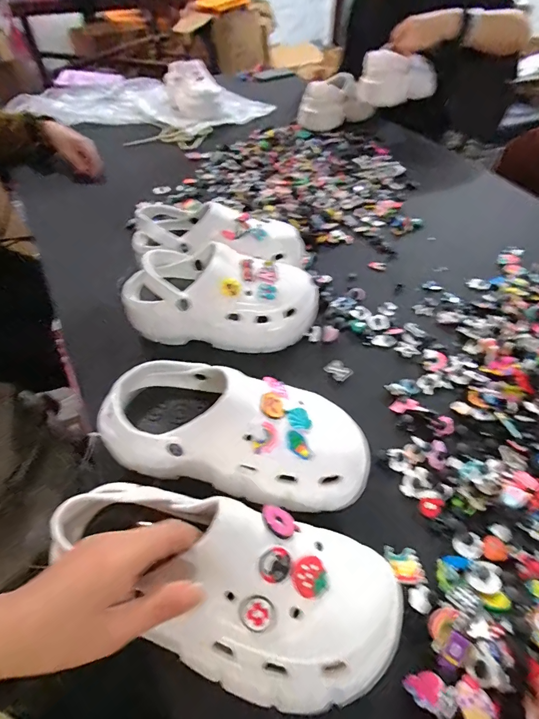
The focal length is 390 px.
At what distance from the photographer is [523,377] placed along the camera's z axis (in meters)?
0.48

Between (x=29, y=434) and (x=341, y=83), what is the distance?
110.4 cm

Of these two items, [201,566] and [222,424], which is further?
[222,424]

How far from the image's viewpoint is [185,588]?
24.7cm

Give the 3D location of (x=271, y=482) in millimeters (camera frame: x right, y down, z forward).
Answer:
(2, 112, 355)

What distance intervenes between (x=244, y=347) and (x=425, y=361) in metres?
0.24

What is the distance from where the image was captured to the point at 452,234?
0.73m

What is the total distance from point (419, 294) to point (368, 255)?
0.410 ft

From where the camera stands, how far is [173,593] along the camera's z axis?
244mm

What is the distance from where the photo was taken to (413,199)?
78.7 centimetres

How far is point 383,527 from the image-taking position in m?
0.38

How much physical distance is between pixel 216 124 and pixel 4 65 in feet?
6.21

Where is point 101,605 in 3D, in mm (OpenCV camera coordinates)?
(-98, 144, 227)

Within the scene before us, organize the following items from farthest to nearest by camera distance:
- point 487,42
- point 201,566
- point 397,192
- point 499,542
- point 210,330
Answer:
1. point 487,42
2. point 397,192
3. point 210,330
4. point 499,542
5. point 201,566

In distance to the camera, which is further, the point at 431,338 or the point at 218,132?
the point at 218,132

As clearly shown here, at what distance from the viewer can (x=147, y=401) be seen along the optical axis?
1.345 feet

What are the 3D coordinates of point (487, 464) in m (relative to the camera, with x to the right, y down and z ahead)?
(0.223, 0.107, 0.398)

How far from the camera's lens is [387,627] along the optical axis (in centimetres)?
26.6

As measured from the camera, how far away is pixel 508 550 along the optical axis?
14.06 inches

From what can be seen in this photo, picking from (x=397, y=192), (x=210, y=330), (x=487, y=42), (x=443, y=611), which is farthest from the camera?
(x=487, y=42)

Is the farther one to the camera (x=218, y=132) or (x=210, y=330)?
(x=218, y=132)

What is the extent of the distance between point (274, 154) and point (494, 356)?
0.69 meters

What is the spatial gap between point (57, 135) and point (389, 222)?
69.3 centimetres
